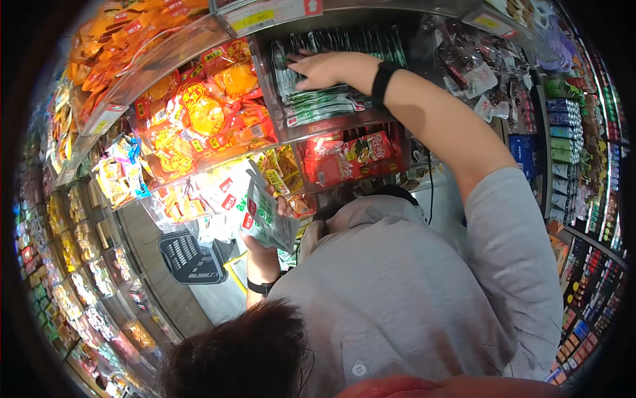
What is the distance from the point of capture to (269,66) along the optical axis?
341mm

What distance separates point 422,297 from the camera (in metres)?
0.16

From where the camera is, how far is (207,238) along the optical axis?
791 mm

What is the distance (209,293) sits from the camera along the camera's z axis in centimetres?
150.8

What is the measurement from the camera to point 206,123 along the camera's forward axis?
28.5 cm

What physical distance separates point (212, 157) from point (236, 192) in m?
0.12

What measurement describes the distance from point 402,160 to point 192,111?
1.785 feet

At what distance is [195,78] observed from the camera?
0.819 feet

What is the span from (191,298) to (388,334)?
7.457 ft

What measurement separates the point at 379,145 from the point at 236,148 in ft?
1.25

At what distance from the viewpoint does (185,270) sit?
1.17m

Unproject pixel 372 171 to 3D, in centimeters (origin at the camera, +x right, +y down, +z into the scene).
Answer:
(13.7, -9.4, 57.1)

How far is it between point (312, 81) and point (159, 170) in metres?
0.38

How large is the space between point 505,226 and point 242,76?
1.375 ft

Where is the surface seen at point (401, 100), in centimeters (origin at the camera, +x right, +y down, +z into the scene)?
(9.4, -12.6, 21.4)

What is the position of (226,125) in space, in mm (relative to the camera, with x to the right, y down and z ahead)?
(-171, -135, 305)

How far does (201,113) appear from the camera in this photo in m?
0.27

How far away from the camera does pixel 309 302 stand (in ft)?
0.70
